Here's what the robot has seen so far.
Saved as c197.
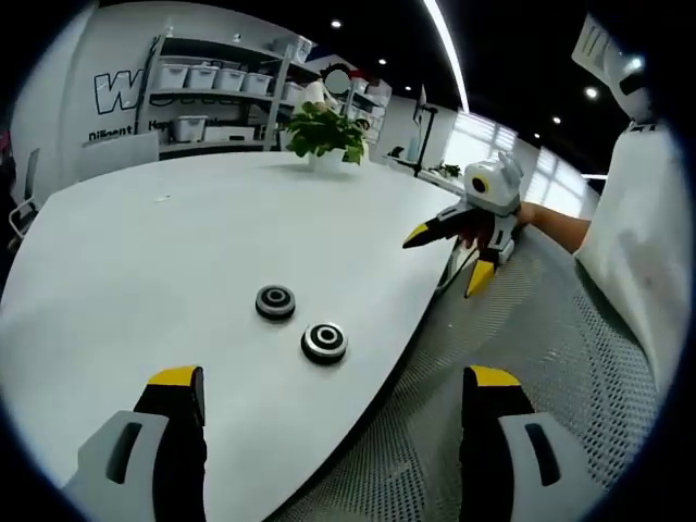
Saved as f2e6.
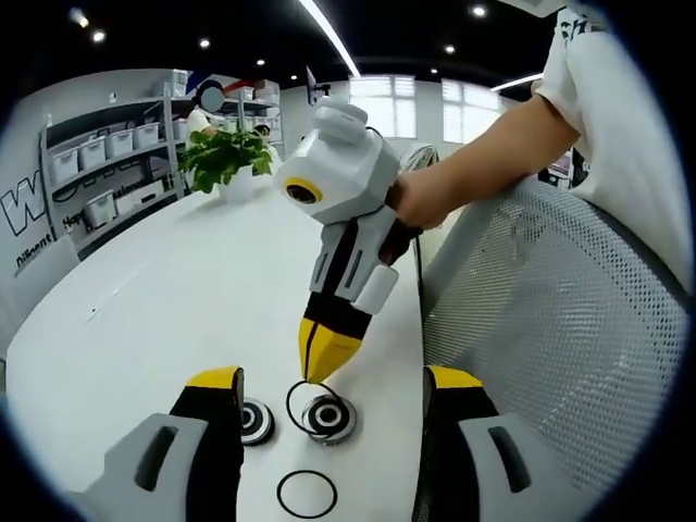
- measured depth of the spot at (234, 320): 26 cm.
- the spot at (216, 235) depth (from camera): 50 cm.
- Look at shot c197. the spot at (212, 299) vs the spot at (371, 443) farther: The spot at (212, 299).
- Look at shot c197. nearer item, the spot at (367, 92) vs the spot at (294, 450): The spot at (294, 450).
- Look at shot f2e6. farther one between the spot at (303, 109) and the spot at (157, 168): The spot at (303, 109).
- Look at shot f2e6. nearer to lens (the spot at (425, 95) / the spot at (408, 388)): The spot at (408, 388).
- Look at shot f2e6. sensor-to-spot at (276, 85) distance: 362 cm.
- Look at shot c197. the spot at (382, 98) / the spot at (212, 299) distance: 484 cm.
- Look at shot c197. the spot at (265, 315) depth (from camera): 22 cm.
